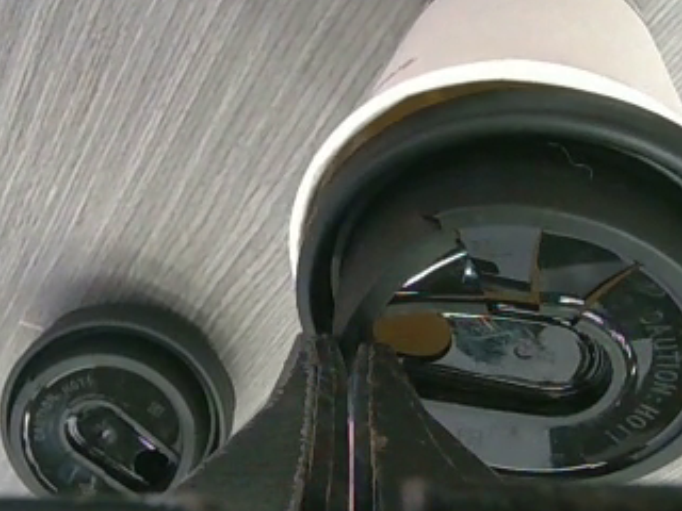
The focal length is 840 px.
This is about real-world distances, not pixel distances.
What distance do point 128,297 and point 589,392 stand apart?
237 millimetres

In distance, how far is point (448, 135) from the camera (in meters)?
0.133

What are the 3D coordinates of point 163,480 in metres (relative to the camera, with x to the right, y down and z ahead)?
(-0.068, 0.086, 0.322)

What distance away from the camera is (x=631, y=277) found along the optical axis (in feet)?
0.436

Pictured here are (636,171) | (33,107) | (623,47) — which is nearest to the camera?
(636,171)

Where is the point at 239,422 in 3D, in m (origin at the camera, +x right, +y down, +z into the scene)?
(-0.046, 0.076, 0.381)

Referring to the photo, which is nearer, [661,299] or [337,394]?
[337,394]

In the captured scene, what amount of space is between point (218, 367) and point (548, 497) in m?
0.322

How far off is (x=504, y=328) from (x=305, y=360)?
3.9cm

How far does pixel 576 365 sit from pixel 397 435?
0.065 m

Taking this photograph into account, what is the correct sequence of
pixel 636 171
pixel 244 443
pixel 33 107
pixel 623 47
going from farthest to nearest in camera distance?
pixel 33 107, pixel 623 47, pixel 636 171, pixel 244 443

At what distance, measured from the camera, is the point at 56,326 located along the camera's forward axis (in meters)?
0.338

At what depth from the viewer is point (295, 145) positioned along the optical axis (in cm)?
28.4

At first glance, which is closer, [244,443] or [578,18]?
[244,443]

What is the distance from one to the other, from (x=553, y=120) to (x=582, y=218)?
0.016 meters

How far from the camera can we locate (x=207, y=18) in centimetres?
26.1

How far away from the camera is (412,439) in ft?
0.308

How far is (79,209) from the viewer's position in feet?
1.059

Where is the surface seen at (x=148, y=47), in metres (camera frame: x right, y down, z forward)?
(-0.062, -0.067, 0.272)

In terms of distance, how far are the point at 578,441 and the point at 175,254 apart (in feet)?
0.669

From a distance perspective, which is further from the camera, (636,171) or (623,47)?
(623,47)

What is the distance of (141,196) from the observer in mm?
312

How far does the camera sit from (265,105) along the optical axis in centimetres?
27.7
